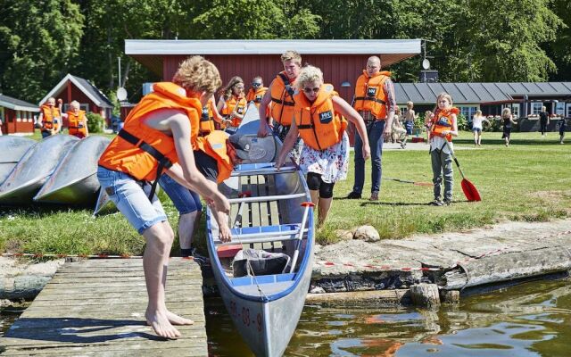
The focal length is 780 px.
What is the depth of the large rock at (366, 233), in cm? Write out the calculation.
Endpoints: (353, 234), (379, 234)
Actual size ~ 31.3 cm
Apparent size = 379 - 353 = 26 px
Depth = focal length * actual size / apparent size = 780 * 31.3 / 26 = 939.0 cm
